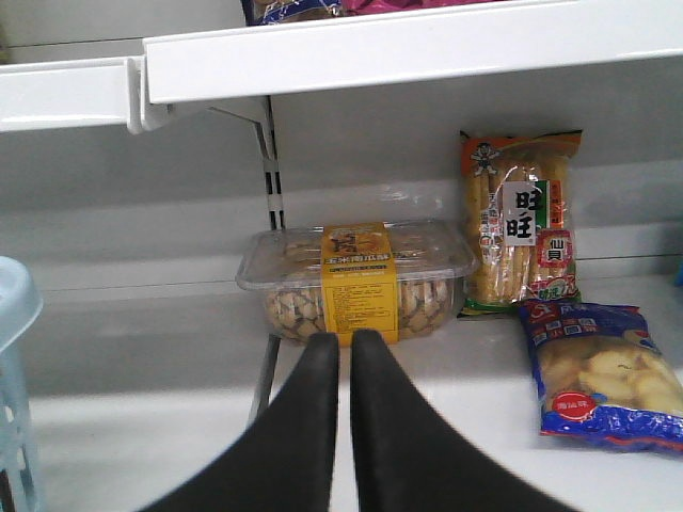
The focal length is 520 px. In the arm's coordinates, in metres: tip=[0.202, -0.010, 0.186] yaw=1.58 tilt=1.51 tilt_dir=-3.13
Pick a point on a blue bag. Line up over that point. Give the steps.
Blue bag: pixel (603, 368)
Spot straight below the gripper: (344, 371)
Gap right in the picture ~ 0.197 m
Gap up in the picture ~ 0.246 m
Picture right, in the arm's axes = (cos(yaw), sin(yaw)) = (cos(1.58), sin(1.58)) = (-0.009, 1.000)
Picture up, in the arm's axes = (-sin(yaw), cos(yaw)) = (-1.000, -0.009)
Move = gap right * picture right + gap up * picture up = 0.197 * (-0.009, 1.000) + 0.246 * (-1.000, -0.009) = (-0.248, 0.195) m
Goal = tip + move = (0.202, -0.010) + (-0.248, 0.195) = (-0.046, 0.185) m
Distance to move = sqrt((-0.248)**2 + 0.195**2) = 0.315 m
Lined up already (within 0.02 m)? 0.315 >= 0.02, so no
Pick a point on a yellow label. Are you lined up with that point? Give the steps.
Yellow label: pixel (358, 280)
Spot straight below the gripper: (344, 371)
Gap right in the picture ~ 0.006 m
Gap up in the picture ~ 0.342 m
Picture right, in the arm's axes = (cos(yaw), sin(yaw)) = (cos(1.58), sin(1.58)) = (-0.009, 1.000)
Picture up, in the arm's axes = (-sin(yaw), cos(yaw)) = (-1.000, -0.009)
Move = gap right * picture right + gap up * picture up = 0.006 * (-0.009, 1.000) + 0.342 * (-1.000, -0.009) = (-0.342, 0.003) m
Goal = tip + move = (0.202, -0.010) + (-0.342, 0.003) = (-0.140, -0.007) m
Distance to move = sqrt((-0.342)**2 + 0.003**2) = 0.342 m
Lined up (within 0.02 m)? 0.342 >= 0.02, so no
